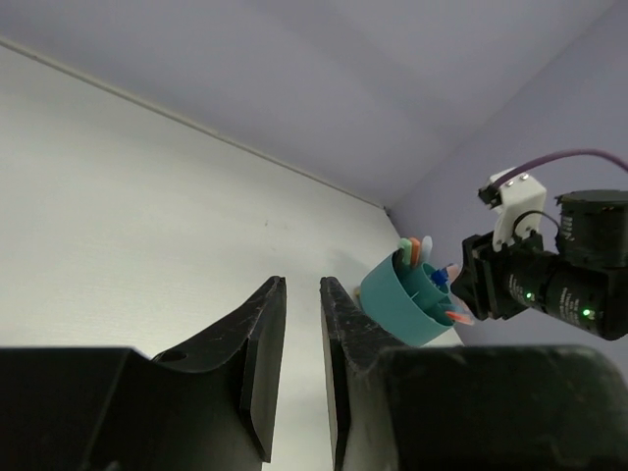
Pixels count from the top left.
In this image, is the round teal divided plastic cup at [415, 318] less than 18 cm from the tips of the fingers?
no
